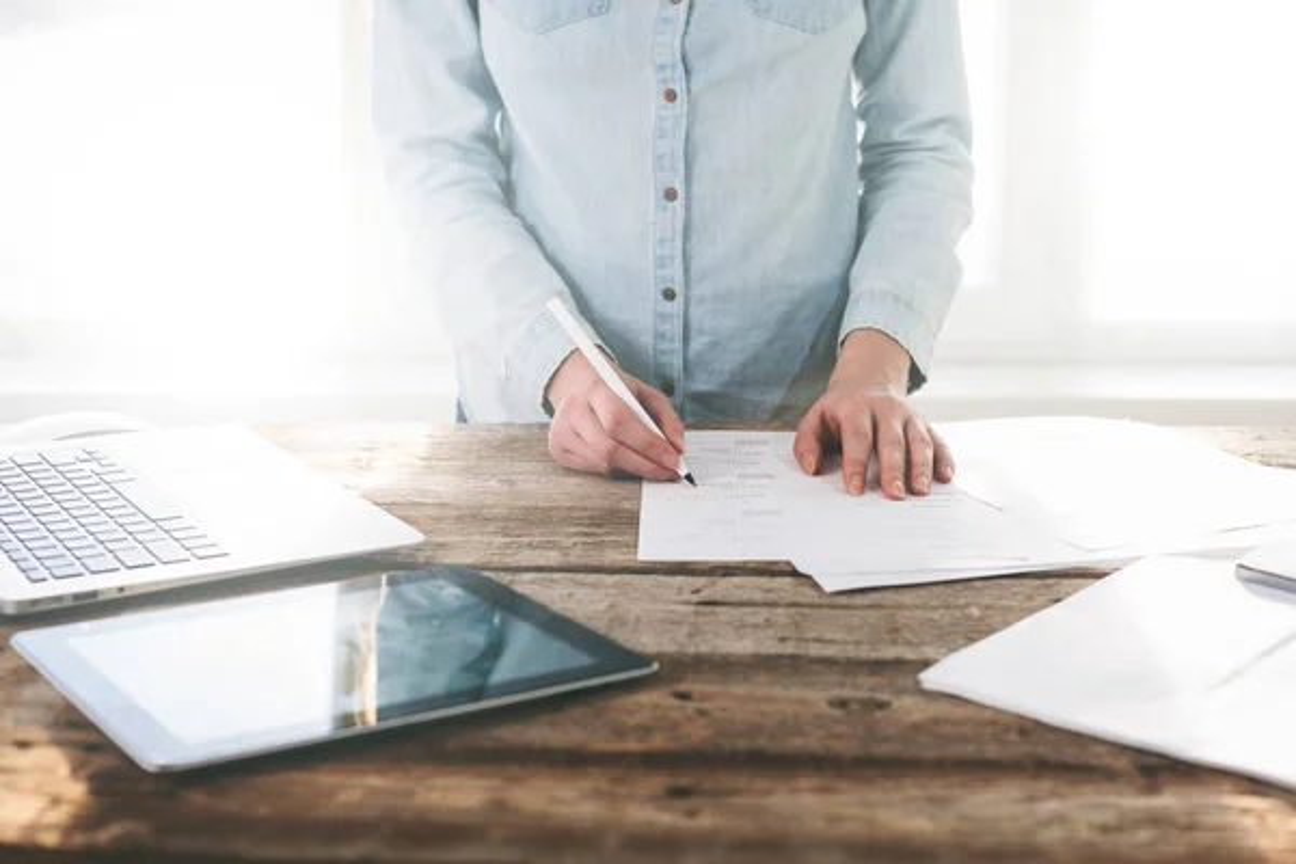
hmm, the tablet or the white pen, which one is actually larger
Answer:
It'd be the tablet.
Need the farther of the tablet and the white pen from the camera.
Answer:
That would be the white pen.
